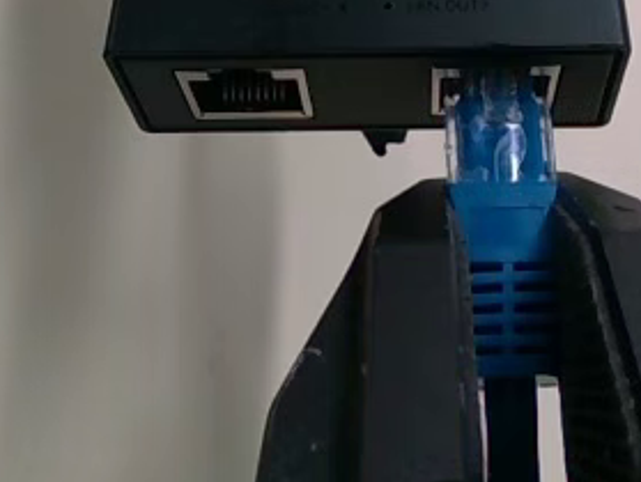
Tell me the distance from the viewpoint to point <205, 12>. Report lengths in centimeters. 10.6
Depth estimate for point <187, 260>, please. Report lengths in centimeters. 20.8
camera to point <568, 350> distance pls
Report lengths in centimeters. 8.0
how far is it point <568, 350> to point <168, 221>
Report lengths in centimeters. 14.3
